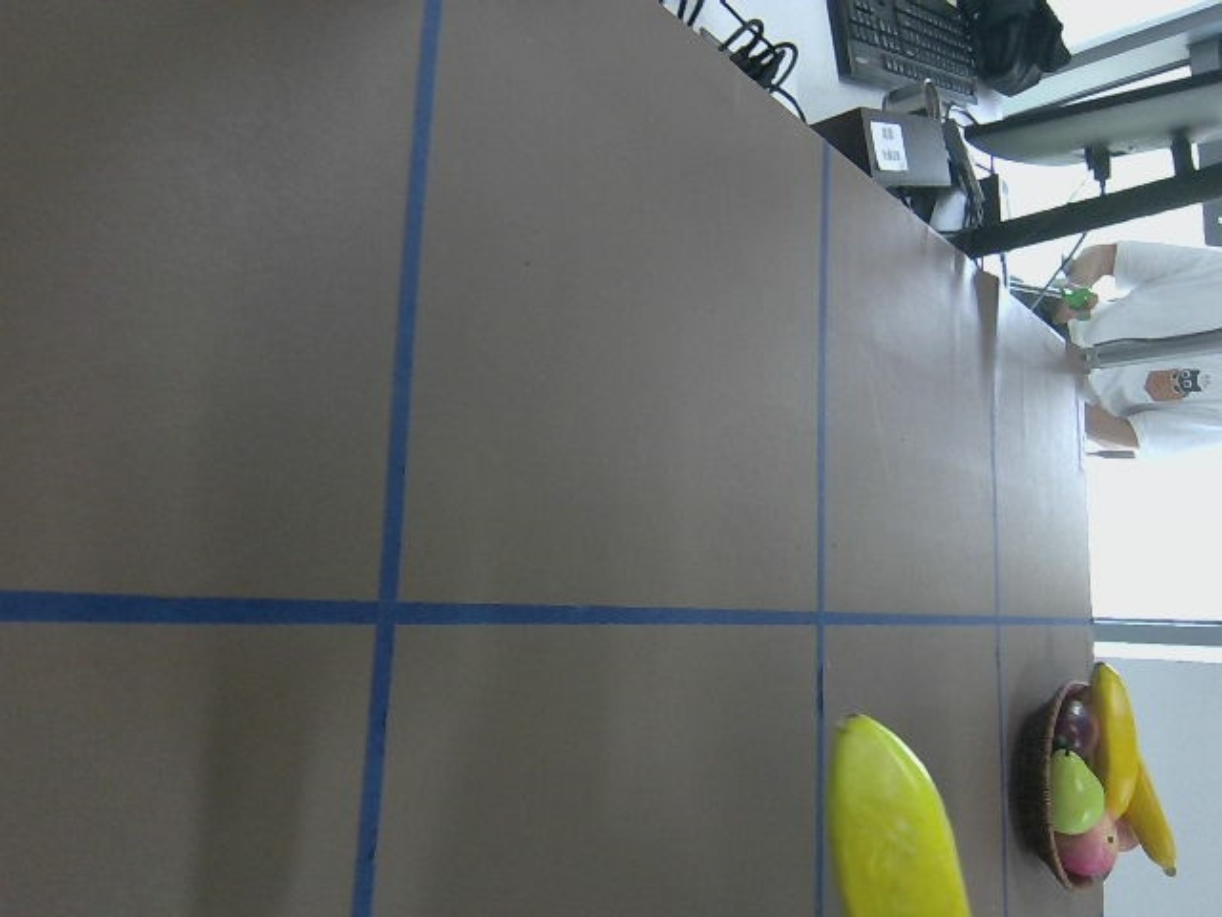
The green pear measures 2.1 in across.
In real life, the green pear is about 3.1 in long.
